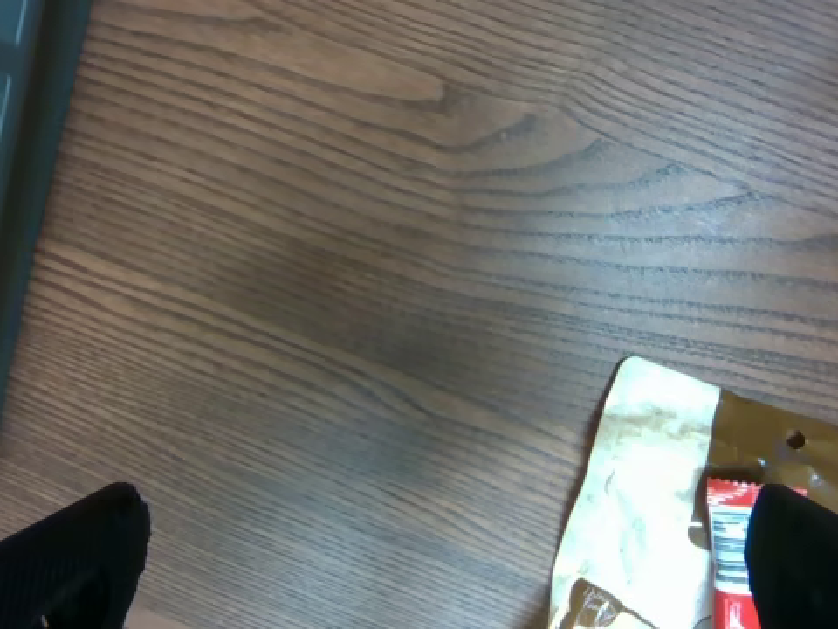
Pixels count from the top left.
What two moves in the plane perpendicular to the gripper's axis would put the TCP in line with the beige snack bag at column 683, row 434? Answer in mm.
Go 104 millimeters right and 79 millimeters down.

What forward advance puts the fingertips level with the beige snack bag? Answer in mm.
Roughly 124 millimeters.

